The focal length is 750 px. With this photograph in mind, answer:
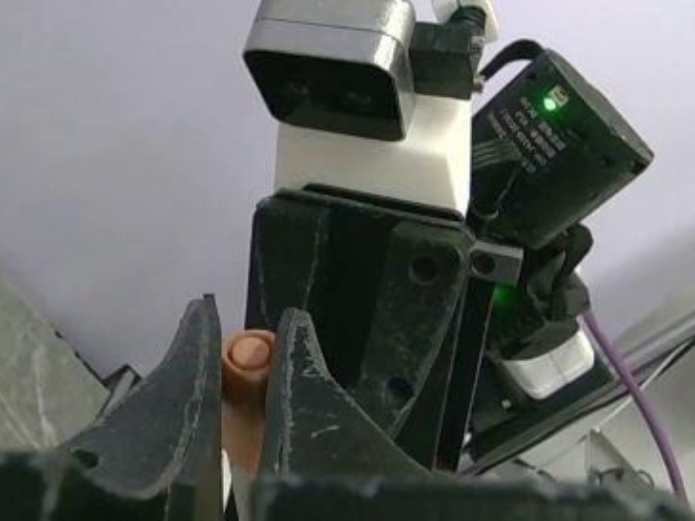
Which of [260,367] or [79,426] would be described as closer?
[260,367]

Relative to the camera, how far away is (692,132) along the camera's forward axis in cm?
75.8

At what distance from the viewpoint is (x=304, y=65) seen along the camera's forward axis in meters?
0.191

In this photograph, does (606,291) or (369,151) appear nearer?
(369,151)

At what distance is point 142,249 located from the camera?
0.766 m

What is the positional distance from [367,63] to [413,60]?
1.8cm

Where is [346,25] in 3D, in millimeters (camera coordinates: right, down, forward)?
(0, -59, 186)

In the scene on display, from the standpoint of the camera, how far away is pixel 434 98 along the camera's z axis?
0.210 metres

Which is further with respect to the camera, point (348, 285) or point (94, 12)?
point (94, 12)

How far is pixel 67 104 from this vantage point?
71.2 cm

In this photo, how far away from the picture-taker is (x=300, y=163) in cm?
22.6

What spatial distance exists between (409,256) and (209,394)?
10.8 cm

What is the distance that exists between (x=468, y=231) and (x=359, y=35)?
0.196 ft

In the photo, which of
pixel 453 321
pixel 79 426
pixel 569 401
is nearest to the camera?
pixel 453 321

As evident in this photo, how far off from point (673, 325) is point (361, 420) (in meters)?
0.759

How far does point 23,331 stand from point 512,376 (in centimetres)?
45.0

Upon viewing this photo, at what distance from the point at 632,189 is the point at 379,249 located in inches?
25.21

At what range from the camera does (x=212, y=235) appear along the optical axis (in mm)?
764

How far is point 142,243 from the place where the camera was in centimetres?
76.4

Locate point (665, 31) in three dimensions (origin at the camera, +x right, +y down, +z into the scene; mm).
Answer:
(301, -218, 722)

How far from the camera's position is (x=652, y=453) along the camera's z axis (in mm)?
940

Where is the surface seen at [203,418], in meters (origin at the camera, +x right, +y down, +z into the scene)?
(-0.017, 0.019, 0.090)

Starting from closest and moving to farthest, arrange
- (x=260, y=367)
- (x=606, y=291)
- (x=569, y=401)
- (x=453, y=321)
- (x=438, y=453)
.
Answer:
(x=260, y=367)
(x=453, y=321)
(x=438, y=453)
(x=569, y=401)
(x=606, y=291)
